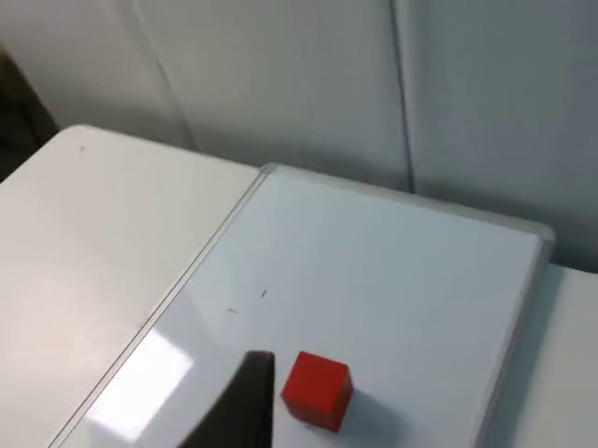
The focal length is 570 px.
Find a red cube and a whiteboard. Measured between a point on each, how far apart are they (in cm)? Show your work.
Red cube: pixel (316, 394), depth ≈ 51.4 cm
Whiteboard: pixel (402, 287), depth ≈ 63.4 cm
Gap across the image ≈ 13.2 cm
Depth gap = 63.4 − 51.4 = 12.0 cm
Total distance = √(gap across the image² + depth gap²) = √(13.2² + 12.0²) = 17.8 cm
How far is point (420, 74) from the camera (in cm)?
61.3
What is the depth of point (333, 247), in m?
0.694
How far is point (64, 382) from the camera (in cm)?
65.5
